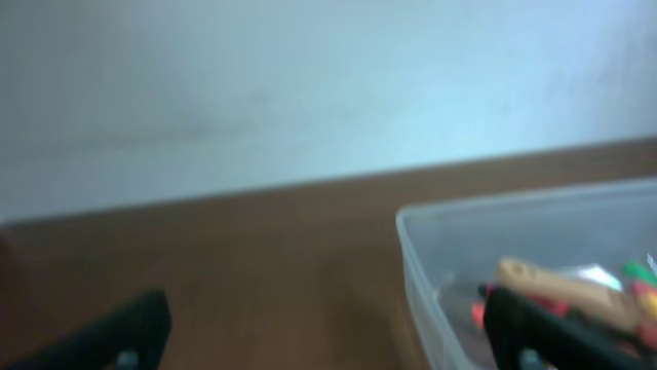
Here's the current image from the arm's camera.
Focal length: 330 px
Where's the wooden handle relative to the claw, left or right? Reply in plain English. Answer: From the hand's current position, the wooden handle is to the right.
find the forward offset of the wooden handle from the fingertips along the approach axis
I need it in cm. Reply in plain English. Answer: Only counting the approach direction, the wooden handle is forward of the fingertip plane by 14.1 cm.
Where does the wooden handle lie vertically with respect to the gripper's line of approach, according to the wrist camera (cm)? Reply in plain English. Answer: The up/down offset of the wooden handle from the tool axis, in the gripper's frame, is 14.6 cm down.
